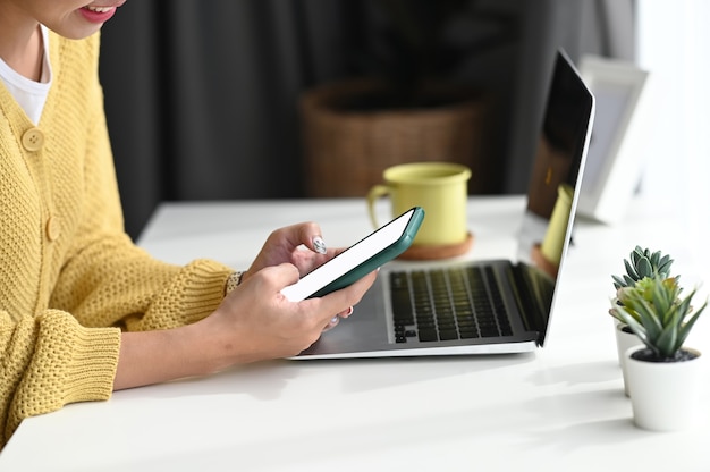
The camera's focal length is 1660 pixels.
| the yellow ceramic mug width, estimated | 0.09 m |
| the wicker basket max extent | 0.29 m |
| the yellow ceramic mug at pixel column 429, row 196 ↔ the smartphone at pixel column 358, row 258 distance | 0.38 m |
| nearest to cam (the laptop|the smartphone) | the smartphone |
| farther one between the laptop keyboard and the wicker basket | the wicker basket |
